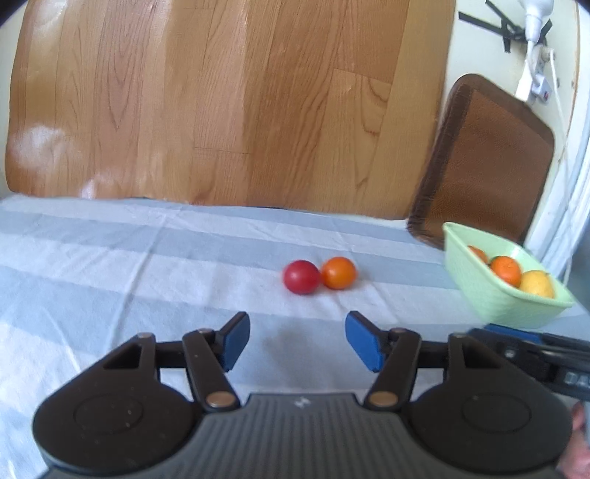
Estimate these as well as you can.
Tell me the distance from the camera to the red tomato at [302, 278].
Maybe 21.6 centimeters.
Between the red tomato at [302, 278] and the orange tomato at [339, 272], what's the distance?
I'd say 3.7 centimeters.
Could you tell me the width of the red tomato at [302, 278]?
3.0 centimeters wide.
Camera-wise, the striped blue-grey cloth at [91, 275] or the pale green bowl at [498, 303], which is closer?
The striped blue-grey cloth is in front.
